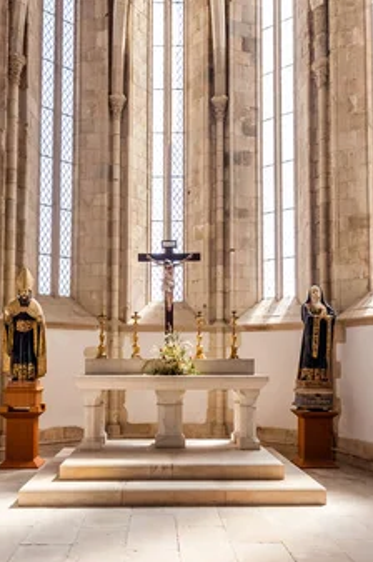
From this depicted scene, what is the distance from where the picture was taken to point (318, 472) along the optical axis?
7661mm

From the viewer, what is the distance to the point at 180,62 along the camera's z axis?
12.3 meters

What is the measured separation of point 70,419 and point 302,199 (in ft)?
19.7

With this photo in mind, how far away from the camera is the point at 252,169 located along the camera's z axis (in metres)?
11.3

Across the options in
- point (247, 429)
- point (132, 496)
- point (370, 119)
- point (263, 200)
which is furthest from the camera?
point (263, 200)

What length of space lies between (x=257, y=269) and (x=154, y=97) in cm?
445

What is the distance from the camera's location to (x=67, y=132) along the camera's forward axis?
443 inches

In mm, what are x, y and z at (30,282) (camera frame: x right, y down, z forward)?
(-2403, 42, 8323)

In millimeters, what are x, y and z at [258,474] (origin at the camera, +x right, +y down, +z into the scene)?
(848, 2264, 6143)

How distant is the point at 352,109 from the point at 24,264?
617 centimetres

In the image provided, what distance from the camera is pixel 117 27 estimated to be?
37.1 ft

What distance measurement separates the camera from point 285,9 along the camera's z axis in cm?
1143

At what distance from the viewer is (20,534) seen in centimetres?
458

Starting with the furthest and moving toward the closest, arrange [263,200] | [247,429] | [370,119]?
[263,200] → [370,119] → [247,429]

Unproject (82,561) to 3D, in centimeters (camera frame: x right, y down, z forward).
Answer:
(-80, 214, 392)

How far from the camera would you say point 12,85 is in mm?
9664

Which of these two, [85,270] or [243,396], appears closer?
[243,396]

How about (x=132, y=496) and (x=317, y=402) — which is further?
(x=317, y=402)

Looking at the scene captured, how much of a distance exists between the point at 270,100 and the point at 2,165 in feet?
17.9

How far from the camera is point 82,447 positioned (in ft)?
23.5

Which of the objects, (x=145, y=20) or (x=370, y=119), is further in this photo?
(x=145, y=20)

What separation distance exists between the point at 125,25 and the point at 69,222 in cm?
409

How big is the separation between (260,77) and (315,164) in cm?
275
